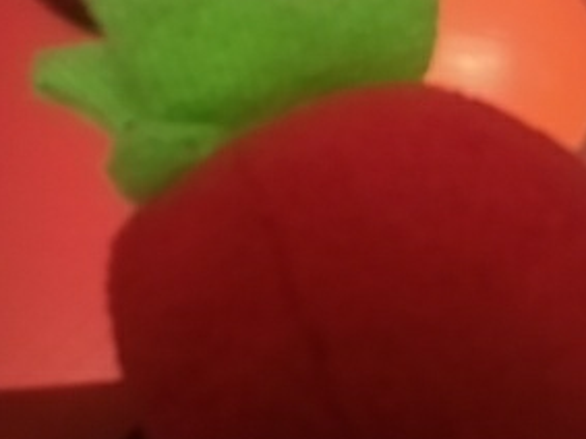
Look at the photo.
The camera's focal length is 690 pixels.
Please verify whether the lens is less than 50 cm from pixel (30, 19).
Yep
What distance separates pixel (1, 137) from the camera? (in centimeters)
23.4 cm
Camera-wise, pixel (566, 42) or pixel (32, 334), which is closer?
Pixel (566, 42)
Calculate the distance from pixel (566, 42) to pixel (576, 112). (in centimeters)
1.9 cm
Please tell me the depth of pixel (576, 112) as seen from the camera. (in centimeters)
17.0 cm
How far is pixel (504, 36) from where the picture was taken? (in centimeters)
17.0 cm
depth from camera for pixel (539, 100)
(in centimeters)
17.0 cm
